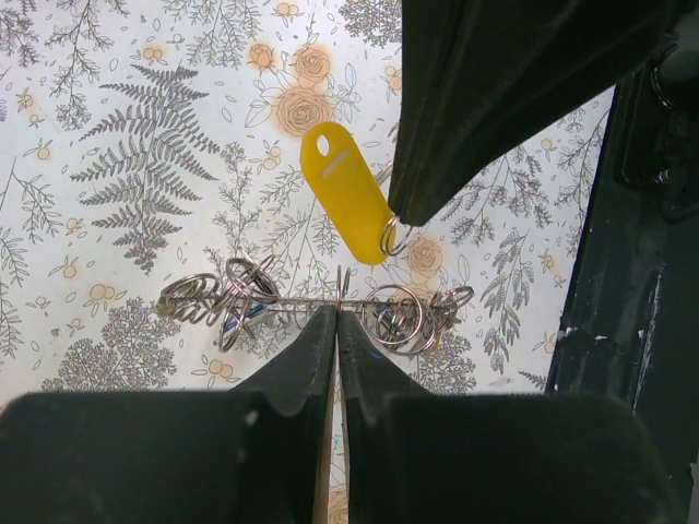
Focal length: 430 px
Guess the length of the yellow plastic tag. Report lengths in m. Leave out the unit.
0.046

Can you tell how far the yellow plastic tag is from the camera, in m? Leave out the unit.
0.127

